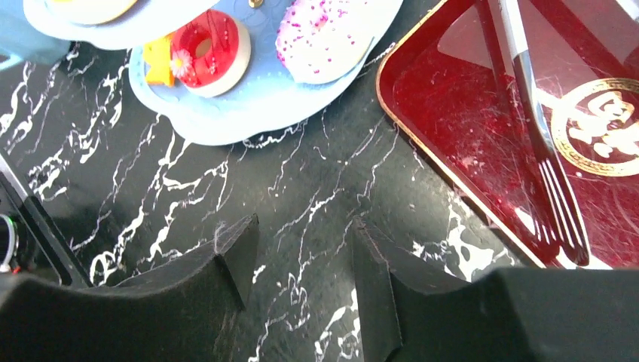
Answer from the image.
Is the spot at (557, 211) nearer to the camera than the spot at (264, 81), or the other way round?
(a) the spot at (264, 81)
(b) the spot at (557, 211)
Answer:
(b)
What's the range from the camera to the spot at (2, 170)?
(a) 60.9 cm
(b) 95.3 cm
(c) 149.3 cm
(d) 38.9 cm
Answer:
(d)
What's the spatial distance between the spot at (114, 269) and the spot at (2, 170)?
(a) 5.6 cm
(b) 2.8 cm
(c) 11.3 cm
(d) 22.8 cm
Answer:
(d)
